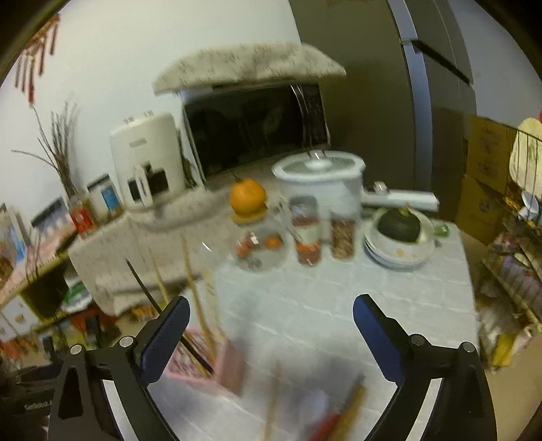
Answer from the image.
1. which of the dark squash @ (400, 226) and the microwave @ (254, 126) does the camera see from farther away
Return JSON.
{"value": "microwave"}
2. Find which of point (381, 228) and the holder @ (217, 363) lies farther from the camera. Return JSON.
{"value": "point (381, 228)"}
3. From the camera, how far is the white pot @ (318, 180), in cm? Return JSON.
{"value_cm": 41.1}
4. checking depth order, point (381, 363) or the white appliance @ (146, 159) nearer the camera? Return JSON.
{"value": "point (381, 363)"}
